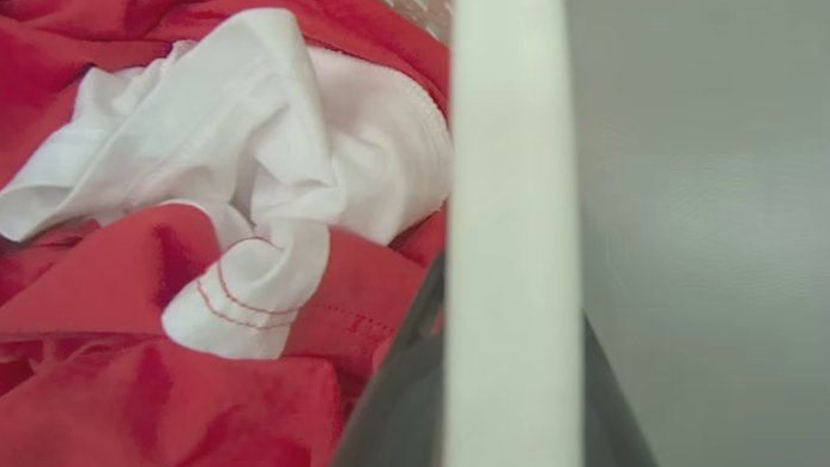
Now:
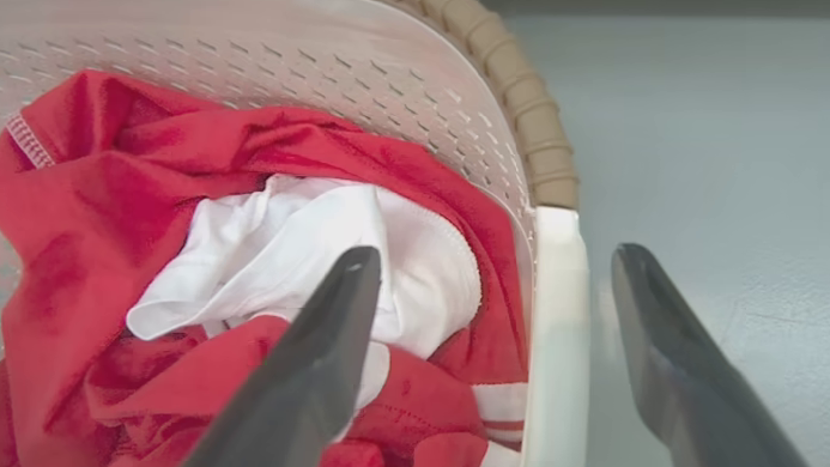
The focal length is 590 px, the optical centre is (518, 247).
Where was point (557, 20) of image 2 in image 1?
out of view
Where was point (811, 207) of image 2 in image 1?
out of view
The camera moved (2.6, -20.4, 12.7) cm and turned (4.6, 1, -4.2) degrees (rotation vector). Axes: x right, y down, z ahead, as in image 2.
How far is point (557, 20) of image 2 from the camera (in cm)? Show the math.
In image 1: out of view, so can't triangulate
Estimated depth ≈ 28.6 cm
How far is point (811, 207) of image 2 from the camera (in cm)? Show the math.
In image 1: out of view, so can't triangulate
Estimated depth ≈ 24.7 cm
